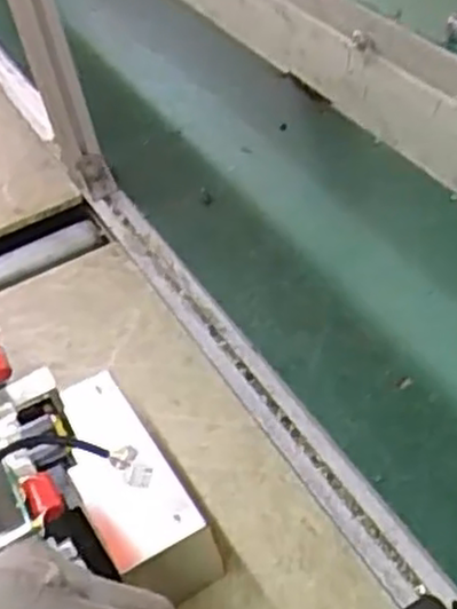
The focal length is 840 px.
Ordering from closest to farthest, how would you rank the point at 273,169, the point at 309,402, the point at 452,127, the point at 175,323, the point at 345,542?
the point at 452,127, the point at 345,542, the point at 309,402, the point at 175,323, the point at 273,169

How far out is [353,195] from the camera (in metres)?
1.028

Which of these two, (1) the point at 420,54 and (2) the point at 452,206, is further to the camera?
(2) the point at 452,206

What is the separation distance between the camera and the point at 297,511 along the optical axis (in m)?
0.665

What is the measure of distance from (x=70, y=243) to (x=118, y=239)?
6.3 cm

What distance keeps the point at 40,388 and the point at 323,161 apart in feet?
2.191

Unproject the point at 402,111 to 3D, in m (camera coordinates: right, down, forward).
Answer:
(0.081, -0.089, 0.385)

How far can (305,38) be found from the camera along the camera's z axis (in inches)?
17.68

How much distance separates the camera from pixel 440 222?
3.058 feet

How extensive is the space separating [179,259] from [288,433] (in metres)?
0.286

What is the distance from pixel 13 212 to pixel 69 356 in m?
0.293

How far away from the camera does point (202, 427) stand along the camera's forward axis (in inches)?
29.22

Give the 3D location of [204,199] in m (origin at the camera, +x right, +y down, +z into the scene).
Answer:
(-0.028, -0.124, 1.005)

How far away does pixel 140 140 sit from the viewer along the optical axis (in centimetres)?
110.2

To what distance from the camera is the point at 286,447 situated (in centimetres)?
71.9

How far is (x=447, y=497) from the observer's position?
0.655m

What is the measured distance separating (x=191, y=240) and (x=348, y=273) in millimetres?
191

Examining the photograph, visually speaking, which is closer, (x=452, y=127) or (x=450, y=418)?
(x=452, y=127)

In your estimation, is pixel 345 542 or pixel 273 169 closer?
pixel 345 542

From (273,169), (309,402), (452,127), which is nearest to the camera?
(452,127)

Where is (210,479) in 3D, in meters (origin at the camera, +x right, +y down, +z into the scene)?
(-0.015, 0.147, 0.700)

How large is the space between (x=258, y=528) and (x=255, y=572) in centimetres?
3.5

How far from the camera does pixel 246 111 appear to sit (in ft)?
3.847
